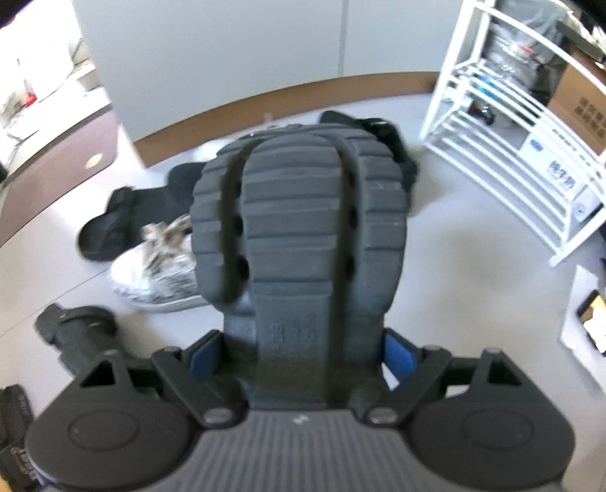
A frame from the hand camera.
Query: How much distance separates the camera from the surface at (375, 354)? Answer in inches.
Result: 4.3
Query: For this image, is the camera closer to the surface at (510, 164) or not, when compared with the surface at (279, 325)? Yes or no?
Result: no
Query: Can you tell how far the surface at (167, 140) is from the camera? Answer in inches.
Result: 19.8
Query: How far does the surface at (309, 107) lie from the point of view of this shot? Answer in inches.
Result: 23.6
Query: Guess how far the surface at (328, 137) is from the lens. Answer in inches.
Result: 5.0
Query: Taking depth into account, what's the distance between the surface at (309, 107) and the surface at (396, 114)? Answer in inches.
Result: 9.2
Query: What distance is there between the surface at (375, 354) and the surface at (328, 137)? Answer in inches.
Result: 4.1
